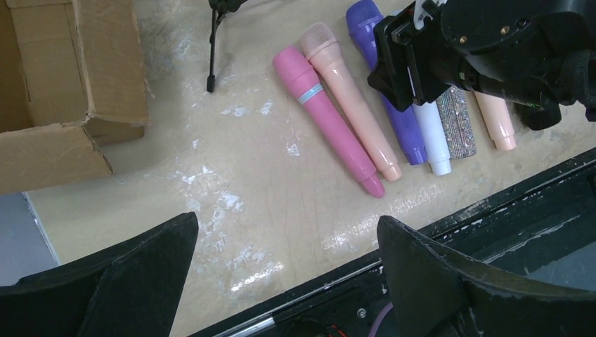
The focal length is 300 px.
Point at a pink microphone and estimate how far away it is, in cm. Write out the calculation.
Location: (292, 67)
Edge pixels: (281, 52), (383, 195)
Span in pixels = sqrt((383 - 281)**2 + (195 - 52)**2) = 176 px
Actual span ~ 23.5 cm
Distance = focal length * actual span / span in pixels = 300 * 23.5 / 176 = 40.1 cm
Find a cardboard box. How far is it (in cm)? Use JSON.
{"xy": [73, 104], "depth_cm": 38.4}
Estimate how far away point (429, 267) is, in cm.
8.9
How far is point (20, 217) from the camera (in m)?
0.385
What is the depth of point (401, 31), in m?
0.264
